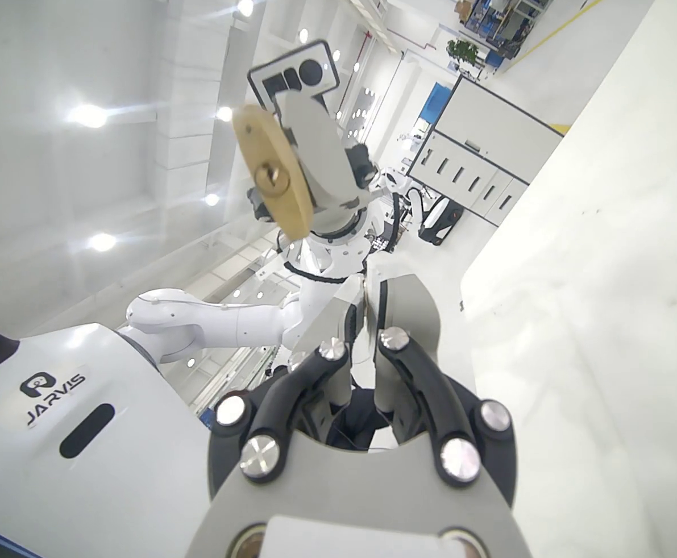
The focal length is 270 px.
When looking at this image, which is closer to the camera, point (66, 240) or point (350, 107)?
point (66, 240)

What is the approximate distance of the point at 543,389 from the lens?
248mm

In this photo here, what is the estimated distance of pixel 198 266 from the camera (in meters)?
4.948

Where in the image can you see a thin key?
[364, 298]

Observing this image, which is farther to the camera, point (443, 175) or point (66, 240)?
point (66, 240)

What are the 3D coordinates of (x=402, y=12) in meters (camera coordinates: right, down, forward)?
(1.334, -5.613, 5.160)

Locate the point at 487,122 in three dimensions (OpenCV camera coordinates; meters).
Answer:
(1.097, -1.145, 1.847)

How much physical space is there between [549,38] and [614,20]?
2.385 metres

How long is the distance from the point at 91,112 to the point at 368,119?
5261 mm

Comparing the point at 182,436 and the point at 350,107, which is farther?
the point at 350,107

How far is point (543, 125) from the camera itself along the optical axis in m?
1.745

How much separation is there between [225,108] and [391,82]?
3.931 meters

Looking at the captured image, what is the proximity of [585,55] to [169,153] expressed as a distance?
15.376ft

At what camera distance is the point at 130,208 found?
3343mm

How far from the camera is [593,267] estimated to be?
0.252m

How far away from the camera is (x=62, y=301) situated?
3100mm

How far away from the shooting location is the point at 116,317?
3894 millimetres

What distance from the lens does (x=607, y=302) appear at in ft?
0.726
